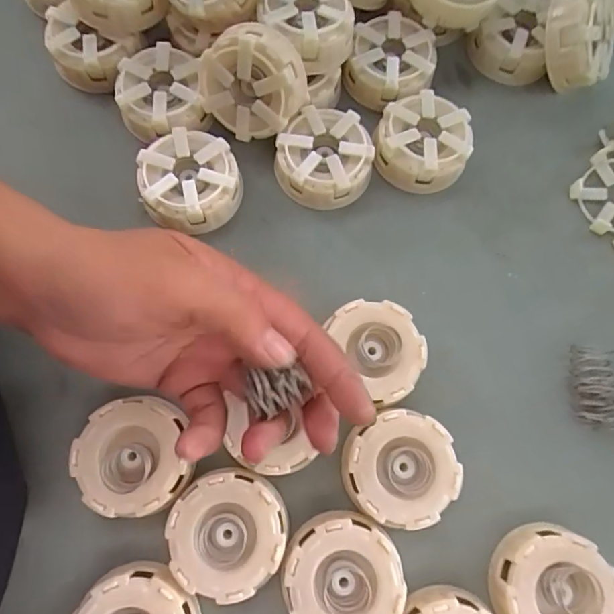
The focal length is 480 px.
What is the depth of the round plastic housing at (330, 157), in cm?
30.9
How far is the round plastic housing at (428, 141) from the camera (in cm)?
31.0
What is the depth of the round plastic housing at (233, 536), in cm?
25.8
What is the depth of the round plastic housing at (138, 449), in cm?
26.2
